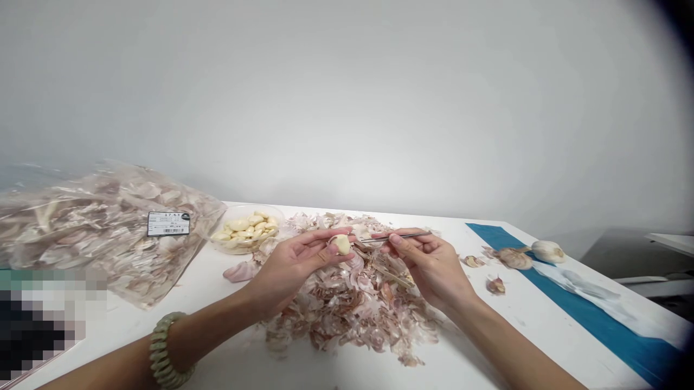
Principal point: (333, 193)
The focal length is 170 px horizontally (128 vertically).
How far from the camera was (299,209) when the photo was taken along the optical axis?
46.4 centimetres

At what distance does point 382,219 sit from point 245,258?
34.5cm

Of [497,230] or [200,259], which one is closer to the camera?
[200,259]

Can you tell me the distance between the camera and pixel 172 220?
0.827 ft

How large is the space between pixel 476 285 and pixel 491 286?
21 mm

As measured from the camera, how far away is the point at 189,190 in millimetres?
317

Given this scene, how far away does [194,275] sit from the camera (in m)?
0.253

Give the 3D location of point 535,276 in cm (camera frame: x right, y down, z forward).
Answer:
(39.9, 21.7, 33.7)

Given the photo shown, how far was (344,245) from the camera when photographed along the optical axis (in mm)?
200

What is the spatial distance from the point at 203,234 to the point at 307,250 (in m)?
0.201

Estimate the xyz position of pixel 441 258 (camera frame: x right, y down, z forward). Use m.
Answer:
(0.120, 0.094, 0.190)

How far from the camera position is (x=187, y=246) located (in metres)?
0.259

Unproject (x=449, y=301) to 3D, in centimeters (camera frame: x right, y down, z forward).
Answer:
(11.7, 14.4, 17.2)

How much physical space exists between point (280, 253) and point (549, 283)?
508mm

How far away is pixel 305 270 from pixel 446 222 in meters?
0.492

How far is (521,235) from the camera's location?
0.504m

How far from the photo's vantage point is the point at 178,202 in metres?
0.276

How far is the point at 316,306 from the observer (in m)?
0.203

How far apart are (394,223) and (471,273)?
198mm
